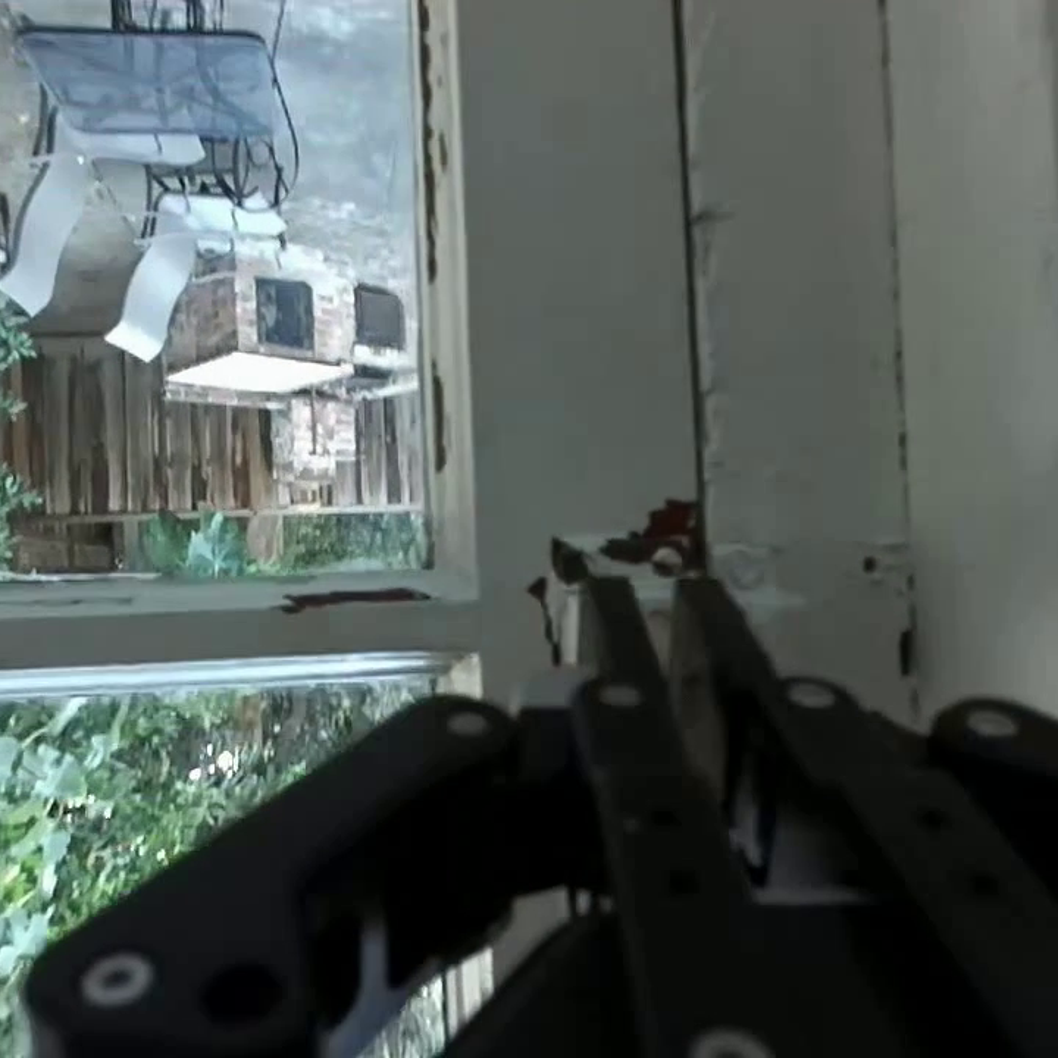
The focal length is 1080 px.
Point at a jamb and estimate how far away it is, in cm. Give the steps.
Pixel: (800, 296)
Opposite edges: (700, 364), (896, 354)
Span in the image = sqrt((896 - 700)^2 + (364 - 354)^2) = 196 px
Actual span: about 4.3 cm
Depth = focal length * actual span / span in the image = 1080 * 4.3 / 196 = 23.7 cm
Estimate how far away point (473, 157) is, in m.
0.216
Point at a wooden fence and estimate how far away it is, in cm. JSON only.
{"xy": [153, 443], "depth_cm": 489.1}
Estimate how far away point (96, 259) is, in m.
4.883
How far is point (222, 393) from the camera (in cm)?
493.5
